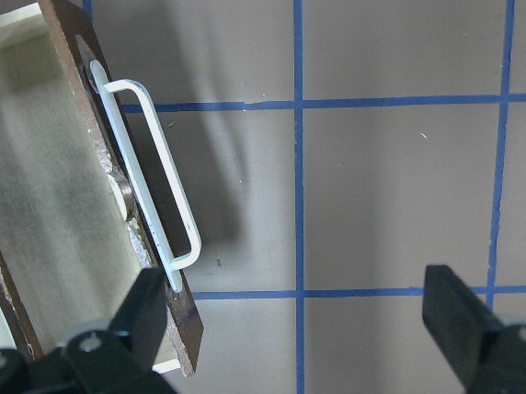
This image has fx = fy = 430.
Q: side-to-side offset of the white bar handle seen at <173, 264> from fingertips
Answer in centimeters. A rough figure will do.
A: 10 cm left
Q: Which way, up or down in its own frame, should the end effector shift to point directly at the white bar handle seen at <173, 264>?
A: down
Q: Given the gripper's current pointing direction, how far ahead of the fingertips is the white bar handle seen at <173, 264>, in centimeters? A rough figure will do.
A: 21 cm
